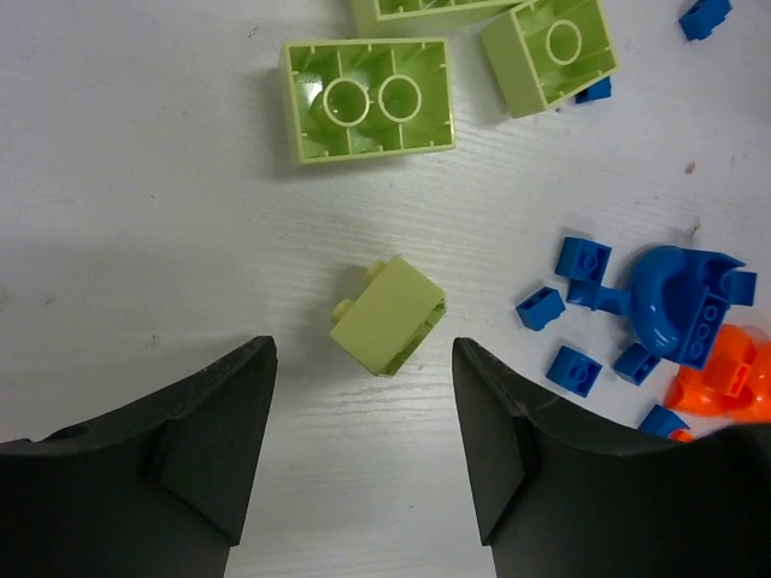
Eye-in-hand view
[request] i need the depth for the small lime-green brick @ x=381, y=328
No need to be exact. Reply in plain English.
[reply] That's 0.15 m.
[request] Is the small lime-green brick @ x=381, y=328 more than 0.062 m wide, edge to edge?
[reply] no
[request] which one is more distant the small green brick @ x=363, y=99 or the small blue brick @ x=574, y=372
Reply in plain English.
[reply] That would be the small blue brick.
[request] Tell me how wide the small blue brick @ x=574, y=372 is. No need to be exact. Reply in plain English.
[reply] Looks like 0.02 m.
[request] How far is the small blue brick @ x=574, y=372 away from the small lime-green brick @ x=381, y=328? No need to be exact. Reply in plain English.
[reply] The distance is about 0.09 m.
